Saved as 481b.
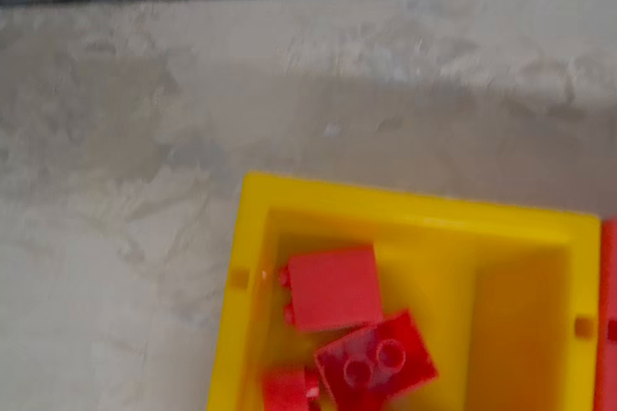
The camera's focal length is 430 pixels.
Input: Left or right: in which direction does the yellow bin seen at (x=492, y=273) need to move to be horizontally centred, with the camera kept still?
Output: Left.
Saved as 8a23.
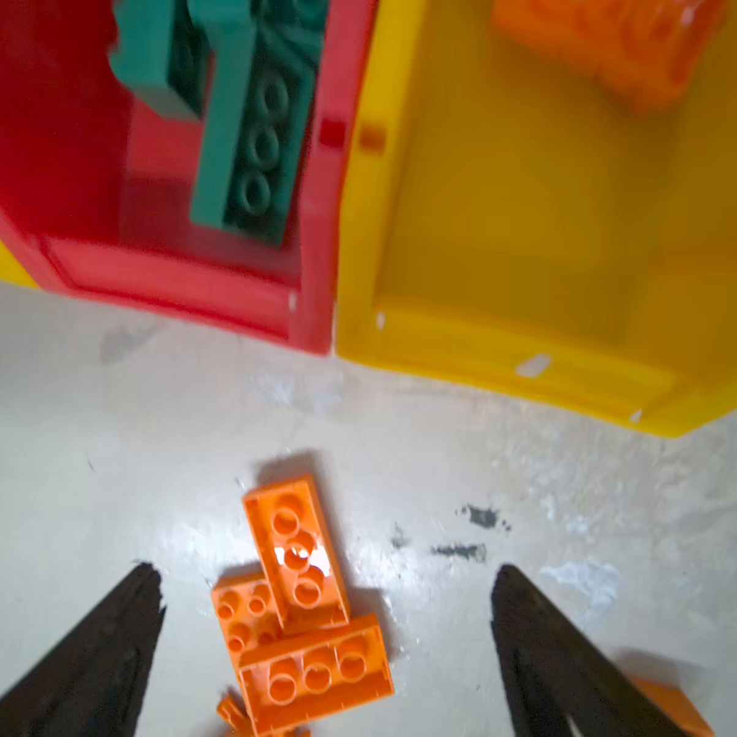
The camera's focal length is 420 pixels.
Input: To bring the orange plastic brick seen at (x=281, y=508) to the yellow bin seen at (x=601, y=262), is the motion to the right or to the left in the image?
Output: Right.
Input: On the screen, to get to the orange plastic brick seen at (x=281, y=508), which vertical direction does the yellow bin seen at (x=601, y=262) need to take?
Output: Down.
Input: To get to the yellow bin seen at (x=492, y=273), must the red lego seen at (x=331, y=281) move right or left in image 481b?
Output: Right.
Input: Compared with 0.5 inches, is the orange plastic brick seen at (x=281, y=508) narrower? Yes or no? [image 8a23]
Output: No.
